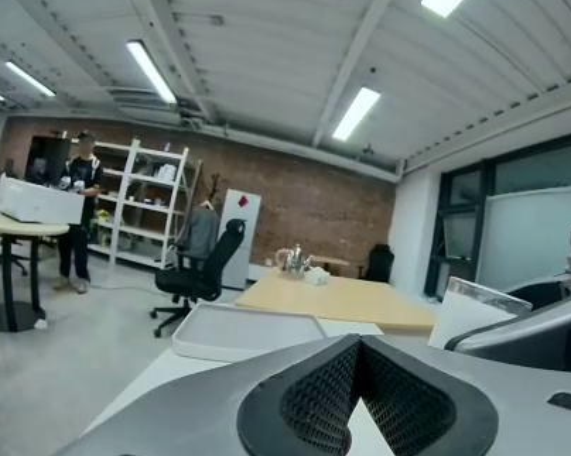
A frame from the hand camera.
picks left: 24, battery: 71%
Query: does the grey rectangular tray at [245, 331] sit closer to the lens than point [188, 216] does
Result: Yes
Query: Between point [517, 168] and point [438, 256], how much farther out is the latter, in metres? Roughly is fine.
Result: 1.2
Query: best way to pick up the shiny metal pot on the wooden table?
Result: By its handle, keeping it upright.
Query: Is point [416, 222] out past 2.2 m from the camera?
Result: Yes
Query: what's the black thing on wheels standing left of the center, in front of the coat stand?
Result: It's a black office swivel chair.
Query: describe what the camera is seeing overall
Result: An indoor workspace with a brick back wall, a white beamed ceiling and strip lights. There are light wood tables, a black office chair, white shelving and windows on the right. A person in dark clothes stands on the left, and the gripper's dark textured fingers are at the bottom.
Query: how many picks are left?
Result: 24 picks left
Query: what depth is point [226, 226] at
Answer in metres. Roughly is fine.
Result: 2.3
